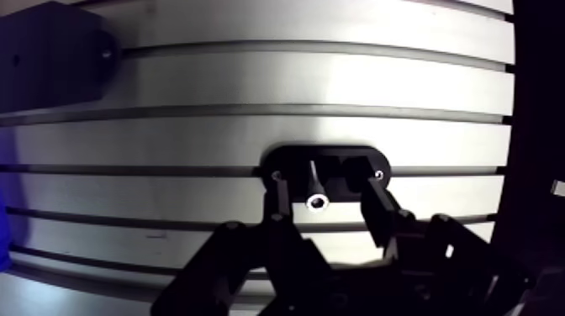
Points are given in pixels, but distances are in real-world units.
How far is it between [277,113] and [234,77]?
0.145ft

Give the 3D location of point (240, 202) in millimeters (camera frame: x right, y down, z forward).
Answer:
(-25, 35, 267)

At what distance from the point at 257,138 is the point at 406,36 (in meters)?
0.148

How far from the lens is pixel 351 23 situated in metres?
0.230

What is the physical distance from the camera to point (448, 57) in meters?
0.240

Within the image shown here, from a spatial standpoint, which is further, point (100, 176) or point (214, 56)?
point (100, 176)

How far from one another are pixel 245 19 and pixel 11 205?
1.044 ft

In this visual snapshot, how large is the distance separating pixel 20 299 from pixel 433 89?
519 mm

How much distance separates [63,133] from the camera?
25.4cm

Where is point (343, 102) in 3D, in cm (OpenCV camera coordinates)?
(5.7, -4.6, 24.5)

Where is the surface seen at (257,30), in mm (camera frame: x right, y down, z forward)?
(-10, -100, 232)

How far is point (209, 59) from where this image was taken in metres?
0.239

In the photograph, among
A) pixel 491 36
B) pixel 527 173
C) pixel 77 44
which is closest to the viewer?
pixel 77 44

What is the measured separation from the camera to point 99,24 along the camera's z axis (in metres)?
0.226

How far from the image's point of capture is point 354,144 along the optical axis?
254 millimetres

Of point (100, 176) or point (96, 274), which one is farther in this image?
point (96, 274)

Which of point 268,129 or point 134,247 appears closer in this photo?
point 268,129

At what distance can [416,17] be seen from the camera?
0.743 ft

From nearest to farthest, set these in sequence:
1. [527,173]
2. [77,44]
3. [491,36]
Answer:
1. [77,44]
2. [491,36]
3. [527,173]

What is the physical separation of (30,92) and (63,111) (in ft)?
0.264

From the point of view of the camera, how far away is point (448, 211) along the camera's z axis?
26.7cm

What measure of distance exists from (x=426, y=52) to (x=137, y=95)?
24.5 centimetres

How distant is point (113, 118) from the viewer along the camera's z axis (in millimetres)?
254
